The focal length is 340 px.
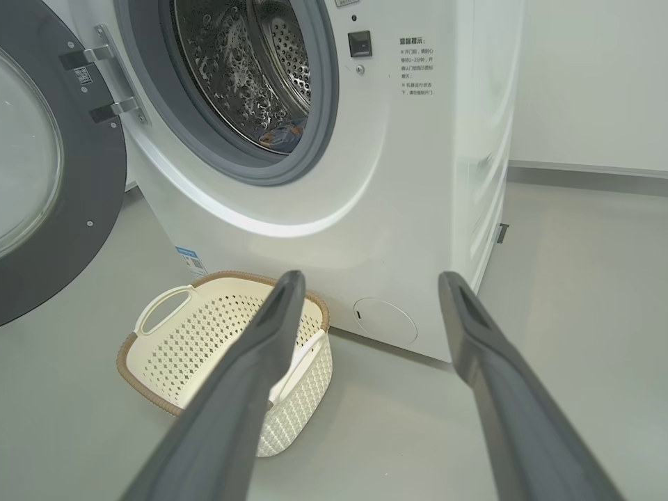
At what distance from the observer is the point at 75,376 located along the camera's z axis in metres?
0.700

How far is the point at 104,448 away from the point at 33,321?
1.669 feet

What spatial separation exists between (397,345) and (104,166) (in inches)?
21.01

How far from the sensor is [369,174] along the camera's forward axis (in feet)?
1.330

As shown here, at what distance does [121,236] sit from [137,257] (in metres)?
0.175

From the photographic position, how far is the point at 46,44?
46.4 centimetres

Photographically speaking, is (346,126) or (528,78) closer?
(346,126)

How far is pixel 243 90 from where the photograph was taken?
653 millimetres

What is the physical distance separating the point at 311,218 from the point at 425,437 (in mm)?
356

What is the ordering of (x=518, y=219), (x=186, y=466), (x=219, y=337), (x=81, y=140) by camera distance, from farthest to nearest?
(x=518, y=219)
(x=219, y=337)
(x=81, y=140)
(x=186, y=466)

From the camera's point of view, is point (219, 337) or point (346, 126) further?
point (219, 337)

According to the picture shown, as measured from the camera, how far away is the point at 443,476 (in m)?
0.418

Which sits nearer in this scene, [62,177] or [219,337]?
[62,177]

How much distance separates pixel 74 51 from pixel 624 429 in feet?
2.963

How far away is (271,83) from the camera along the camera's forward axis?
27.24 inches

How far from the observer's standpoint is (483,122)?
16.90 inches

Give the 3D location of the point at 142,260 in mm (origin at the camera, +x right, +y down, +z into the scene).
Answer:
(-551, 31, 1029)

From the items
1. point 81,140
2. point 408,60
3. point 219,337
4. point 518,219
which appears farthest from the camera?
point 518,219

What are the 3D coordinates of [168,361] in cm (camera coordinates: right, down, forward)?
(-27.9, 18.8, 58.6)

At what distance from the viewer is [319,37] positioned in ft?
1.178

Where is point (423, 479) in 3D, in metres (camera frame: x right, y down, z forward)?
(0.117, 0.300, 0.420)

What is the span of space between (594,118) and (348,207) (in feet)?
2.386

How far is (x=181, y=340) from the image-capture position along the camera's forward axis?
0.611 m
